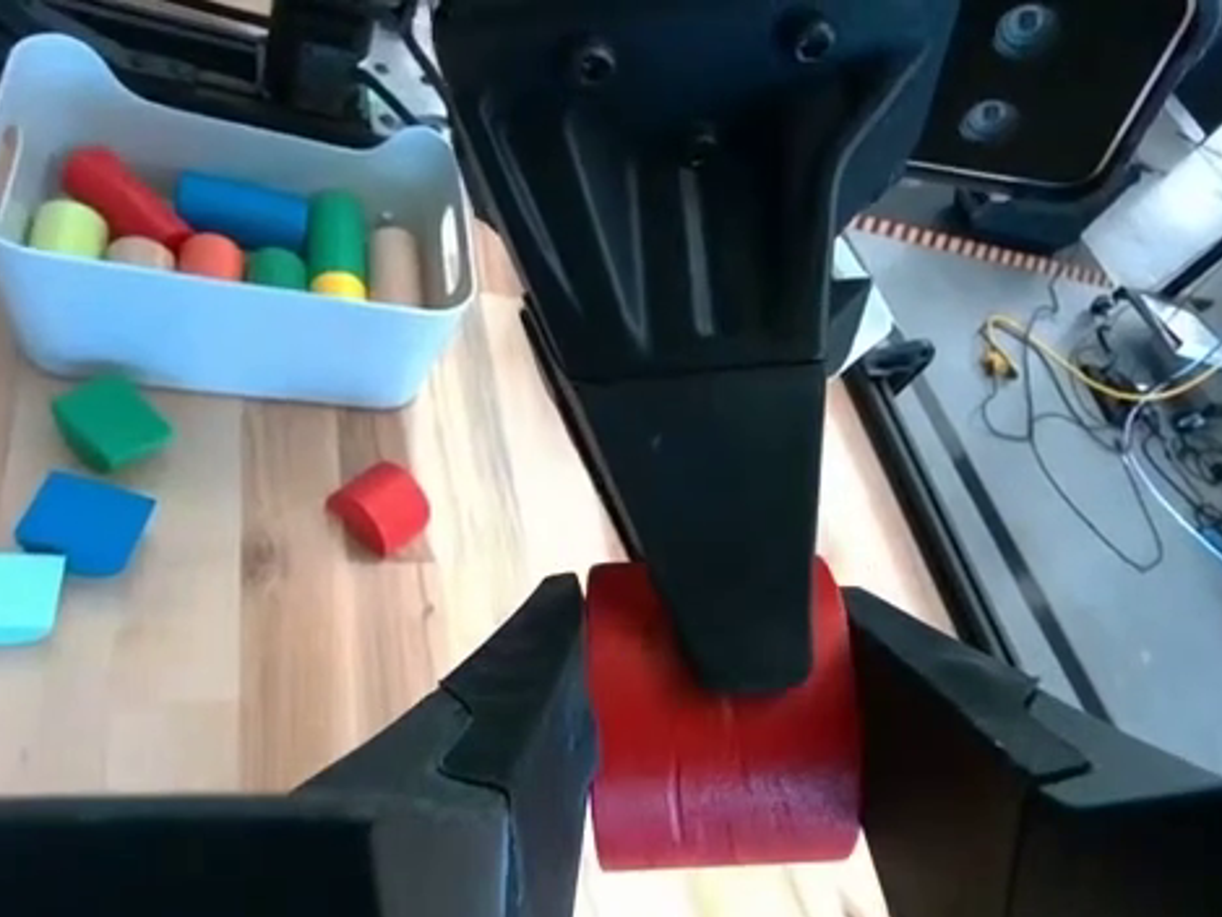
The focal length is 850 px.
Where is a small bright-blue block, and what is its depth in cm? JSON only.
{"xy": [84, 519], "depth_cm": 32.0}
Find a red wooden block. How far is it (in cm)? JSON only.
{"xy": [379, 506], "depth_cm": 37.9}
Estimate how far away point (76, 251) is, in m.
0.371
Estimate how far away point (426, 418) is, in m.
0.443
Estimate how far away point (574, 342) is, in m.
0.093
